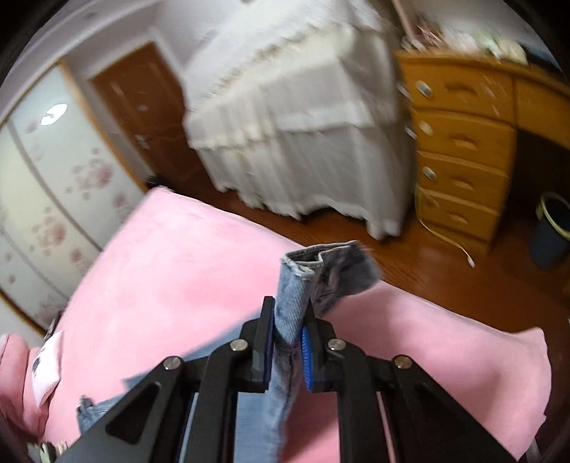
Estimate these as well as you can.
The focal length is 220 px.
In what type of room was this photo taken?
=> A bedroom
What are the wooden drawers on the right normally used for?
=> Storing small belongings
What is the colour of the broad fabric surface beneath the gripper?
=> Pink
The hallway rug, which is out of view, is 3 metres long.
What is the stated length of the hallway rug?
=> The hallway rug is 3 metres long.
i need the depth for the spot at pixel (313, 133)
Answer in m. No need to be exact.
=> 0.74 metres
